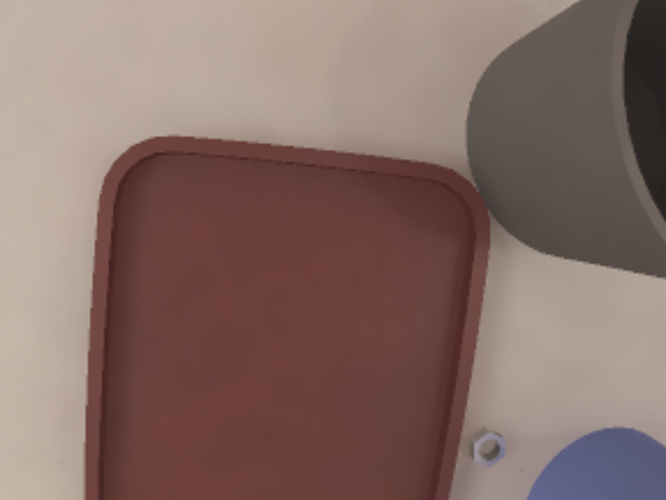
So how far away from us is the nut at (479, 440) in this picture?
I'd say 0.248 m.
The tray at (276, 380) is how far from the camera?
The depth is 0.243 m.
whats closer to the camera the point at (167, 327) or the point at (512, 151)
The point at (512, 151) sits closer.
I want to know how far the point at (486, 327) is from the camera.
I'd say 0.252 m.
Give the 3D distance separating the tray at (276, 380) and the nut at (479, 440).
My estimate is 0.082 m.
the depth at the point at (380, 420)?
The point at (380, 420) sits about 0.248 m away.
